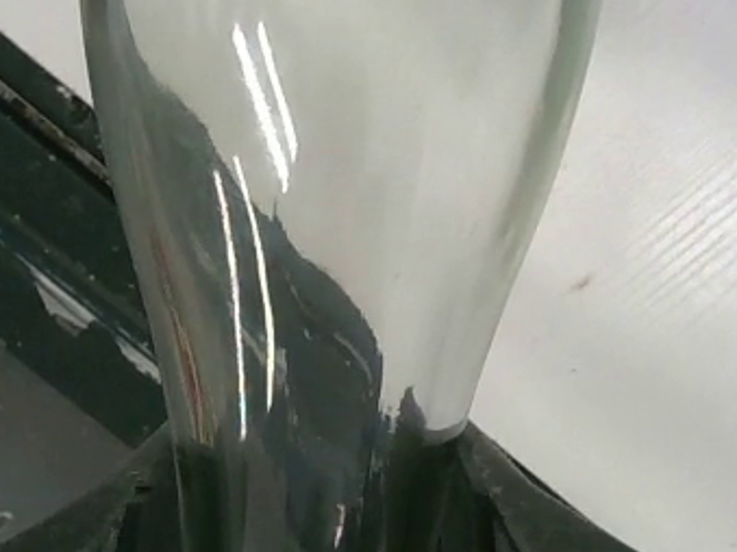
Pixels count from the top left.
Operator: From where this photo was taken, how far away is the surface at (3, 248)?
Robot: About 43.0 centimetres.
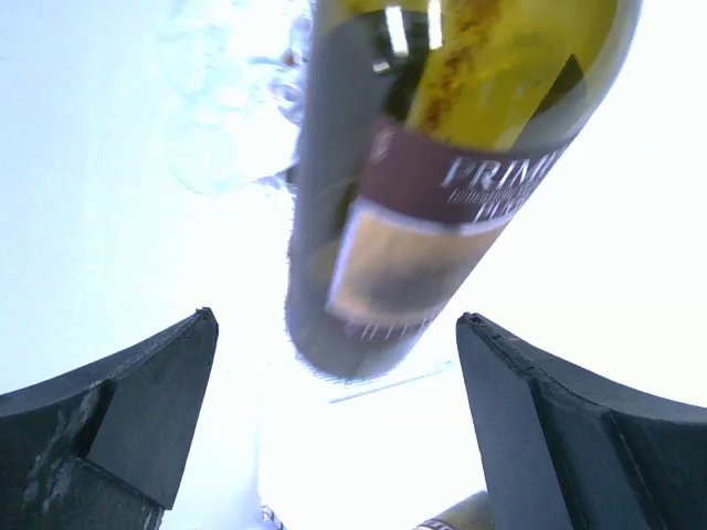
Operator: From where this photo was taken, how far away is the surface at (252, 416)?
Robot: About 68.0 centimetres.
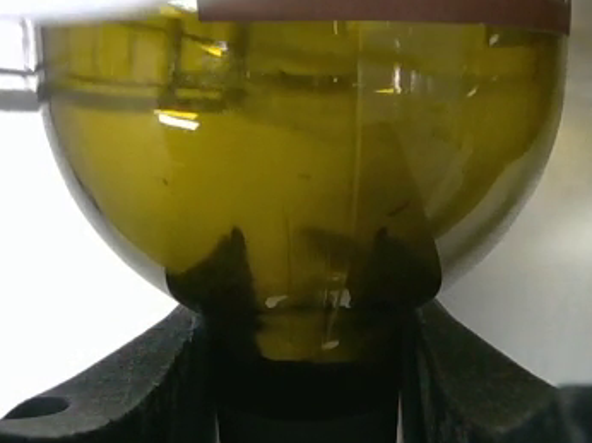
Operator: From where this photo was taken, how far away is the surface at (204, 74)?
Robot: About 8.1 centimetres.
